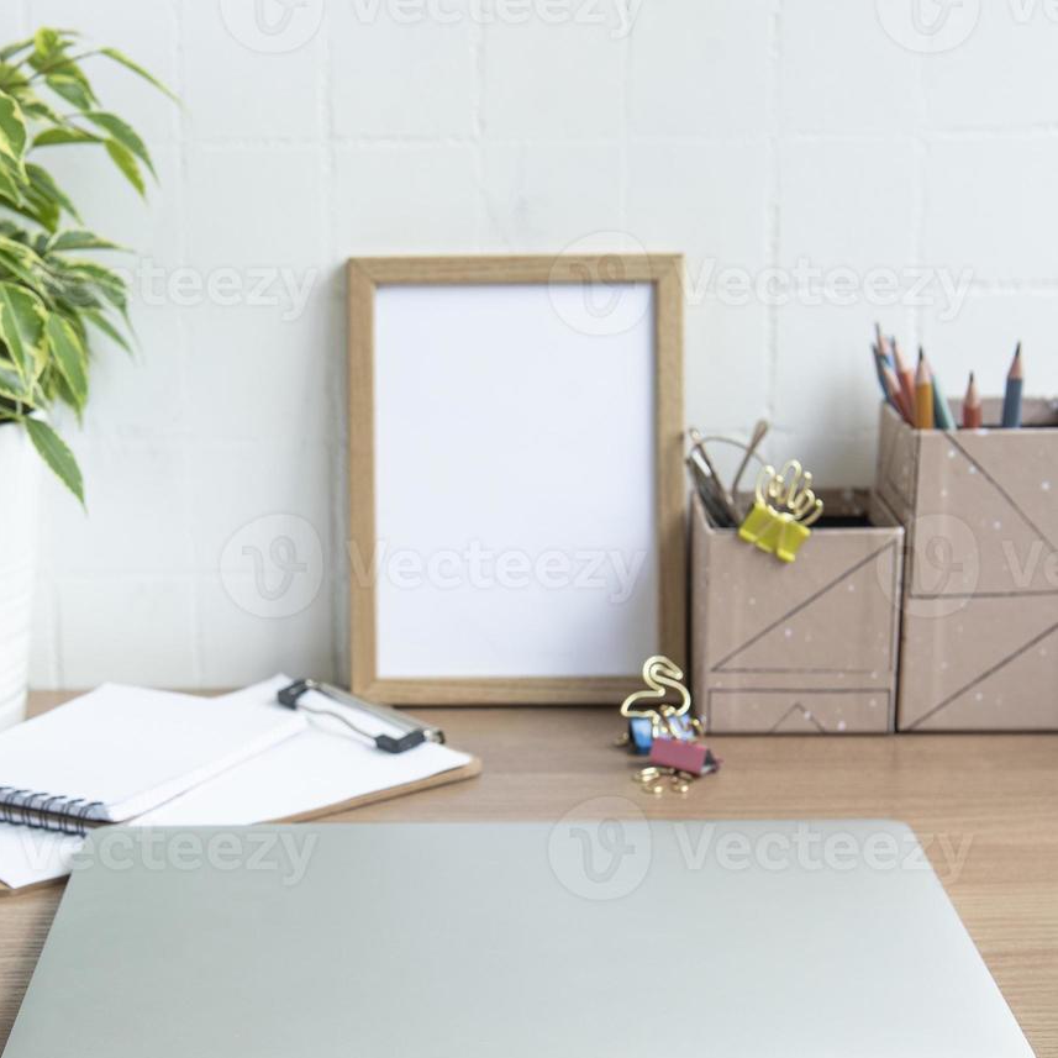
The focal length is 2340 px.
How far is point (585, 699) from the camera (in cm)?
103.1
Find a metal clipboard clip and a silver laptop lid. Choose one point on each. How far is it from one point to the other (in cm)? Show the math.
Metal clipboard clip: at (364, 709), depth ≈ 99.4 cm
Silver laptop lid: at (506, 958), depth ≈ 77.4 cm
Offset in the image plane ≈ 8.9 cm
Depth offset = 99.4 - 77.4 = 22.0 cm
Total distance = √(offset in the image plane² + depth offset²) = √(8.9² + 22.0²) = 23.7 cm
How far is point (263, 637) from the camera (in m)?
1.07
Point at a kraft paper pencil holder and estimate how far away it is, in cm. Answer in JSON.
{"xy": [800, 626], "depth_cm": 96.5}
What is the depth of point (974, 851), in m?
0.87
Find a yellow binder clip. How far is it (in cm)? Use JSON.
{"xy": [782, 511], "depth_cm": 99.5}
